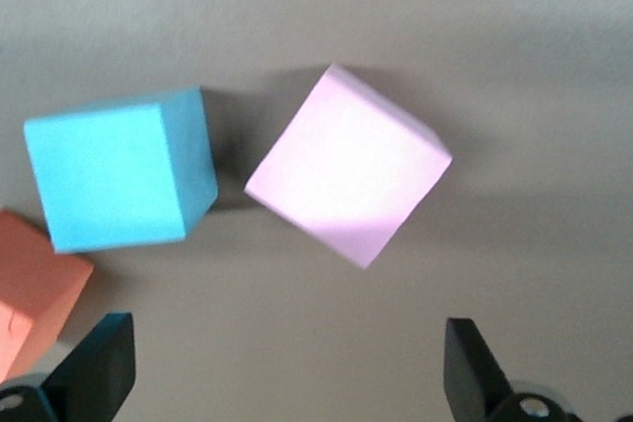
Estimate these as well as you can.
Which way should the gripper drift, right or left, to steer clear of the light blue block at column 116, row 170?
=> Right.
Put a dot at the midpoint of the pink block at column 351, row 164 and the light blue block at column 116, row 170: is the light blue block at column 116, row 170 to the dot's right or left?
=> Left.
